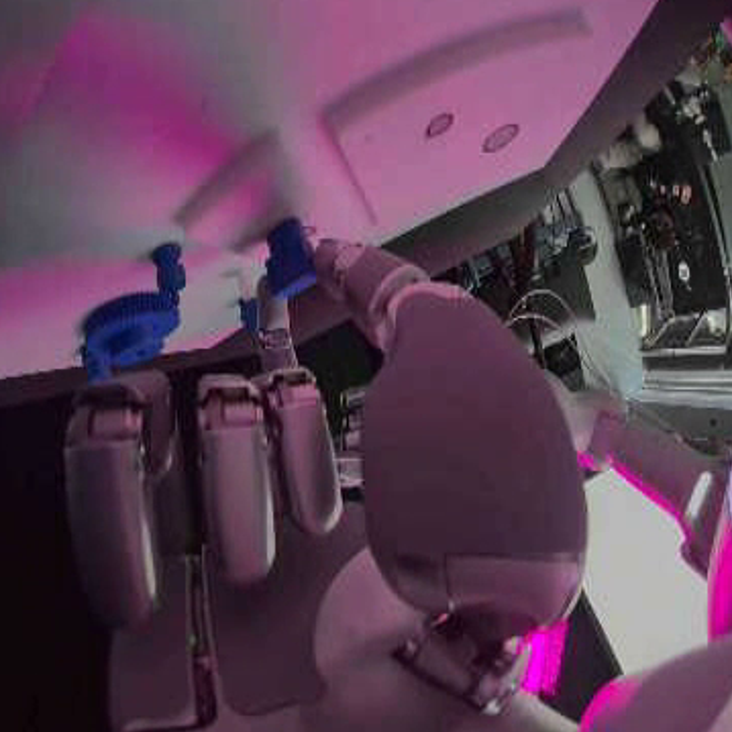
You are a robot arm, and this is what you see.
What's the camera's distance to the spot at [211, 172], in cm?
Roughly 7.7 cm.
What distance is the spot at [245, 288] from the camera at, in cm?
The depth is 18.7 cm.
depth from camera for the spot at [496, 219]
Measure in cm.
32.2 cm from the camera.
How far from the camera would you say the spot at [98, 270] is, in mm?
80 mm from the camera.
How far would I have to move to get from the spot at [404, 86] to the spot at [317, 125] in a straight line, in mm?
Looks like 32 mm.
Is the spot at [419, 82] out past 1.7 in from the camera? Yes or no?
yes
